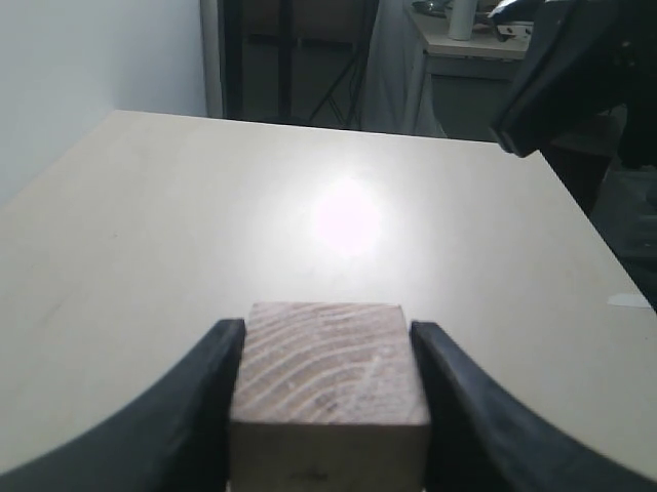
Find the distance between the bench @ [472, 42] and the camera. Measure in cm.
151.9
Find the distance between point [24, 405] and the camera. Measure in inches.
14.4
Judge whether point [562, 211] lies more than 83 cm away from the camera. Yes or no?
No
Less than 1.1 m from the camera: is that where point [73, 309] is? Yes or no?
Yes
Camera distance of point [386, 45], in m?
2.187
